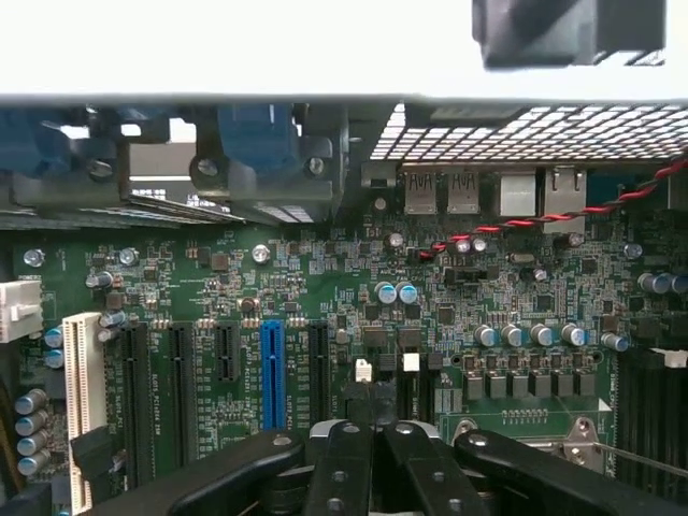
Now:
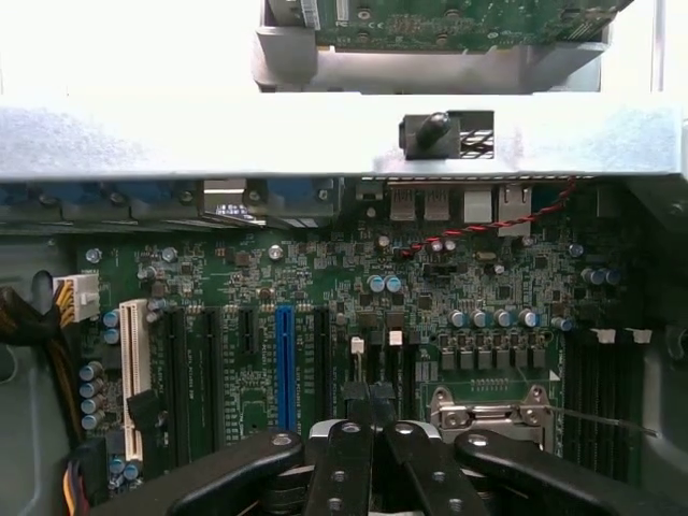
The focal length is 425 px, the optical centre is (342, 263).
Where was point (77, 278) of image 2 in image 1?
[6, 287]
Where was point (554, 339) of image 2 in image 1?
[604, 360]
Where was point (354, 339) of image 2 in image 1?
[359, 362]
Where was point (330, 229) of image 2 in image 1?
[329, 225]
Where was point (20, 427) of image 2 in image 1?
out of view
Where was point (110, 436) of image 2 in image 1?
[56, 482]
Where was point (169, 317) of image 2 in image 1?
[127, 335]
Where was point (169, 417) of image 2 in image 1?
[128, 459]
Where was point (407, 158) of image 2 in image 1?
[489, 64]
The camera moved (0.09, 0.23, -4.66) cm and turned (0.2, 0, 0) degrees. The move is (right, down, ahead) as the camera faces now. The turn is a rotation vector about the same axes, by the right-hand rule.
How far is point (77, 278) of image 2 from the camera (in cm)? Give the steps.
In image 1: (6, 287)
Lens distortion: small
Without the rotation = (6, 287) rotated by (-0.2, 0, 0) degrees = (6, 288)
Disparity in x = 6 − 77 = -71 px
Pixels from centre = 6 − 342 = -336 px
Depth = (focal length × move right − pixels from centre × move ahead) ÷ disparity = (425 × 0.09 − (-336) × (-4.66)) ÷ (-71) = (38.25 − 1565.76) ÷ (-71) = -1527.51 ÷ (-71) = 21.5 cm
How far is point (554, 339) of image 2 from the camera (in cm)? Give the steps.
In image 1: (604, 360)
Lens distortion: small
Without the rotation = (604, 360) rotated by (-0.2, 0, 0) degrees = (604, 362)
Disparity in x = 604 − 554 = 50 px
Pixels from centre = 604 − 342 = 262 px
Depth = (focal length × move right − pixels from centre × move ahead) ÷ disparity = (425 × 0.09 − 262 × (-4.66)) ÷ 50 = (38.25 − (-1220.92)) ÷ 50 = 1259.17 ÷ 50 = 25.2 cm
